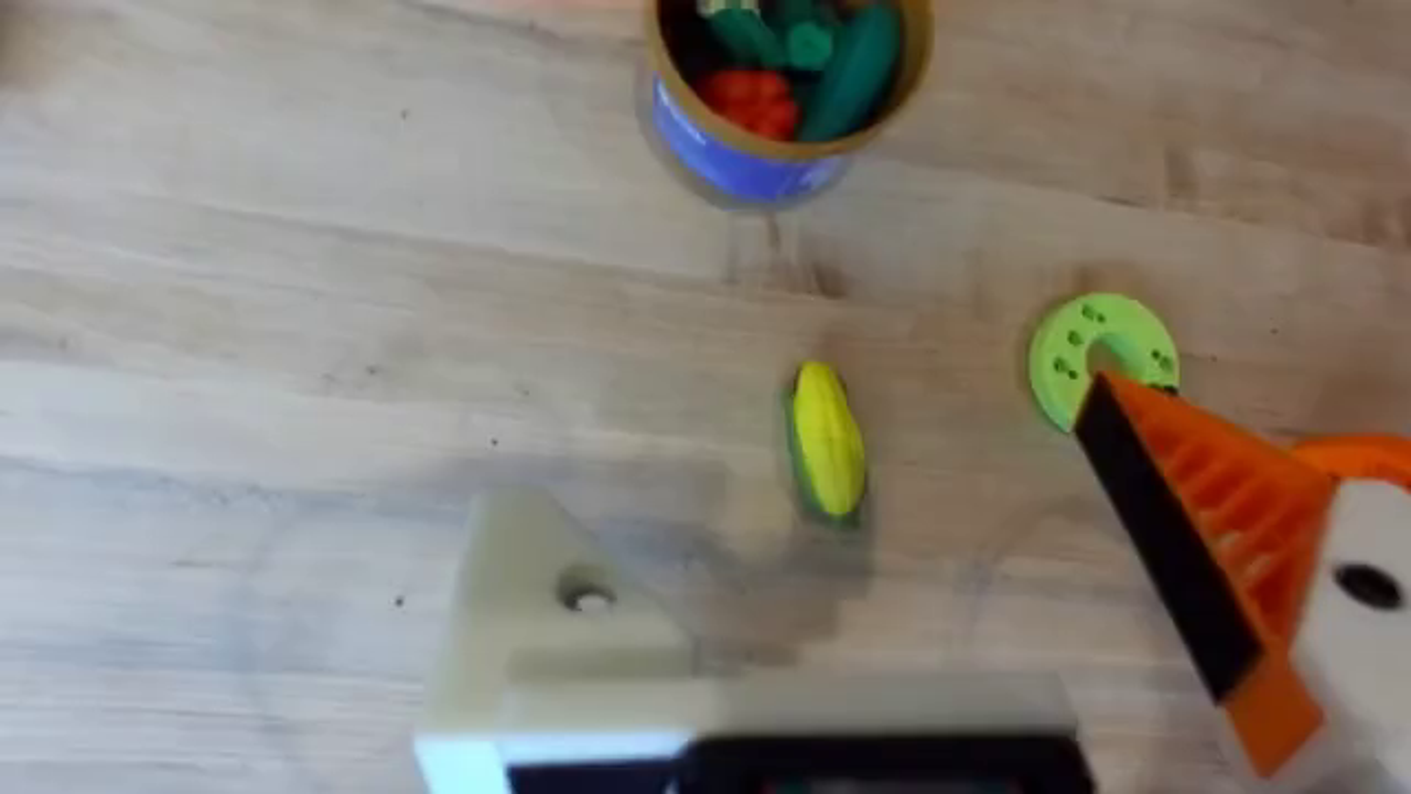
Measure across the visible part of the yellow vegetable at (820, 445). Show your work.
True span ~ 4.1 cm
Edges: (787, 450), (863, 439)
Span in pixels = sqrt((863 - 787)**2 + (450 - 439)**2) = 77 px
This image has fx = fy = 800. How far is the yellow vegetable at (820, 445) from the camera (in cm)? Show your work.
Depth = focal length * true span / span in pixels = 800 * 4.1 / 77 = 42.6 cm
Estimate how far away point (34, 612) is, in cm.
36.0
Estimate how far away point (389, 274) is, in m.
0.425
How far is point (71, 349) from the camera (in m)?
0.387
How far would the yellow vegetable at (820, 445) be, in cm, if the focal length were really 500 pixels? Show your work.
Depth = focal length * true span / span in pixels = 500 * 4.1 / 77 = 26.6 cm
